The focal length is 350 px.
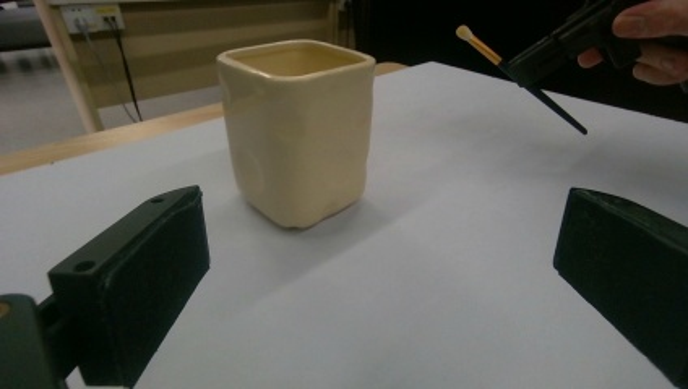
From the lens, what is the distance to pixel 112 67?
52.04 inches

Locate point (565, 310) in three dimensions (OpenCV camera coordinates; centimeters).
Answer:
(13.1, 6.9, 20.7)

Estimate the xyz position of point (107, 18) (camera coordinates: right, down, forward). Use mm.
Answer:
(-839, -626, 1240)

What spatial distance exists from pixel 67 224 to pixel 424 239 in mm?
261

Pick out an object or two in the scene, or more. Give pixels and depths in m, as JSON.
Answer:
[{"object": "cup", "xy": [296, 128], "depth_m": 0.203}]

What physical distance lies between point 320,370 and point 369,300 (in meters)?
0.051

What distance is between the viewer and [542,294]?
0.216 meters

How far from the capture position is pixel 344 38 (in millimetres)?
1924

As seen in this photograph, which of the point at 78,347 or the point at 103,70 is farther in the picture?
the point at 103,70

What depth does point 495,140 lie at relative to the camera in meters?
0.394

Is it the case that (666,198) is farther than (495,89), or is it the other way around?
(495,89)

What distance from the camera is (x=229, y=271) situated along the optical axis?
224 millimetres

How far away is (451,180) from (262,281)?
0.193 metres

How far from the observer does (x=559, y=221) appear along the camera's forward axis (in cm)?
27.6

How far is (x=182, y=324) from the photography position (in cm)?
19.1

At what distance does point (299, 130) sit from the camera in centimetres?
20.4

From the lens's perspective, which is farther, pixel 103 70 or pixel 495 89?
pixel 103 70

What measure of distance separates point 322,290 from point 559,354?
132 mm
